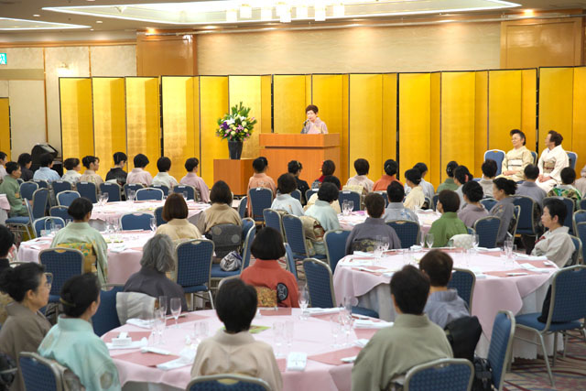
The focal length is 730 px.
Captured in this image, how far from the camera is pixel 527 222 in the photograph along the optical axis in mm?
9719

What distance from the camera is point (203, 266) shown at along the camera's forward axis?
6.75 m

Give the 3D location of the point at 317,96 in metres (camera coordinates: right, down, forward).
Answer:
(0.54, -2.19, 16.25)

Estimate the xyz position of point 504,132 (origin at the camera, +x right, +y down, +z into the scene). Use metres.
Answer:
(4.37, -1.30, 15.11)

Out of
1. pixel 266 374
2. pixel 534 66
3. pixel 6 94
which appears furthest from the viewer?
pixel 6 94

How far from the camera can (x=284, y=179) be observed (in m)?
8.93

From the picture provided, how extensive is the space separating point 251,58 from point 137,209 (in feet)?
29.4

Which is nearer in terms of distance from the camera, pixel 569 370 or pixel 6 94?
pixel 569 370

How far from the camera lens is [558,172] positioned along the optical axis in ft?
40.6

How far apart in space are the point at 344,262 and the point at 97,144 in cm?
1255

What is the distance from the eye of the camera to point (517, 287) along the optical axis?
580 cm

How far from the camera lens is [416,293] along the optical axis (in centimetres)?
339

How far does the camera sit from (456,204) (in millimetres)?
6969

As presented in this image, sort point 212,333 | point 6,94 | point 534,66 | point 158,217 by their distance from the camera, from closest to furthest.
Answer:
1. point 212,333
2. point 158,217
3. point 534,66
4. point 6,94

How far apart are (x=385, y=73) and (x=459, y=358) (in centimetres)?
1271

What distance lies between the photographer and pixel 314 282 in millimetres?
5809

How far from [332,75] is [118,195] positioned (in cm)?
638

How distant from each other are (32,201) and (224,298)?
8.83m

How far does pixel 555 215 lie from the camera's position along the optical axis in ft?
21.1

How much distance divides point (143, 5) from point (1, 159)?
4.72 metres

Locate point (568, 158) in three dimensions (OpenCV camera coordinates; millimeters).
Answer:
(4645, -618, 12359)

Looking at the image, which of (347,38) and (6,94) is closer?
(347,38)

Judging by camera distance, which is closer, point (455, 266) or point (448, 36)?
point (455, 266)
